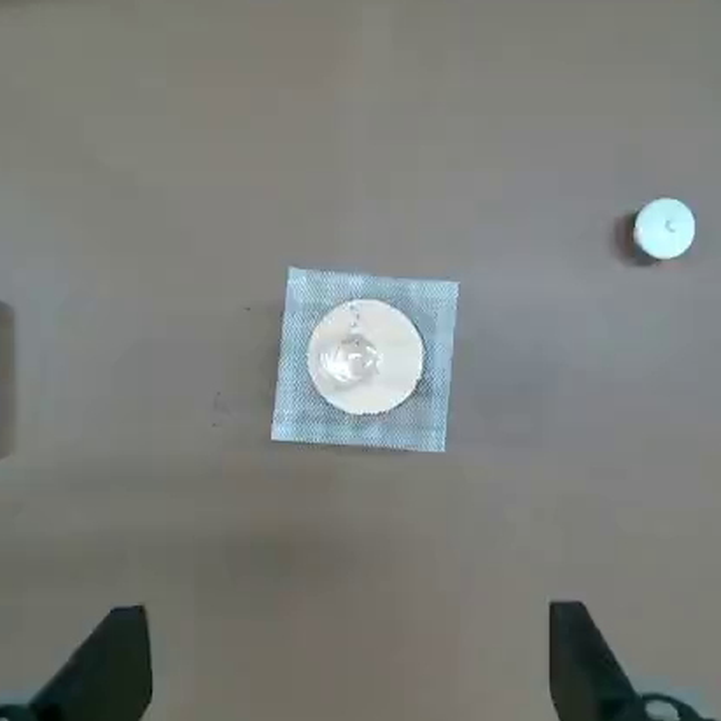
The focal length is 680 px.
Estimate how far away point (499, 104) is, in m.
0.621
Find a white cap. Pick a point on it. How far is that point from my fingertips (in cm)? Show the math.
Where the fingertips would meet: pixel (355, 607), depth ≈ 15.6 cm
White cap: pixel (664, 223), depth ≈ 58.0 cm
Forward = object depth - fingertip depth = 58.0 - 15.6 = 42.4 cm
Right of the fingertips ≈ 24.2 cm
Down from the fingertips ≈ -18.1 cm
Straight-line distance = sqrt(forward^2 + right^2 + down^2) = sqrt(42.4^2 + 24.2^2 + (-18.1)^2) = 52.1 cm
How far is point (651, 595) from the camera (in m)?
0.615
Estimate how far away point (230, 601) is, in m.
0.619
